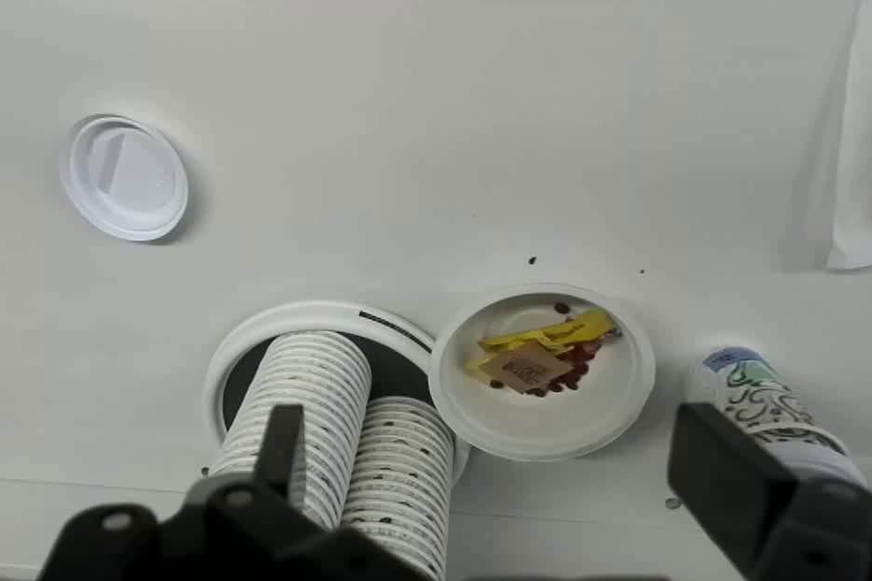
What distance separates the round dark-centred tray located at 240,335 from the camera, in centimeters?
54.0 centimeters.

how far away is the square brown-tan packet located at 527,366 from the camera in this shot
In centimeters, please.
Maybe 51.4 centimeters.

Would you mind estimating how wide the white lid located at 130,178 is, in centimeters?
Best guess: 9.3 centimeters.

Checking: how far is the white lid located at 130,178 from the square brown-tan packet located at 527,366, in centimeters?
The distance is about 32.6 centimeters.

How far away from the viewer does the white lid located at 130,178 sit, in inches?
Somewhere near 20.0 inches.

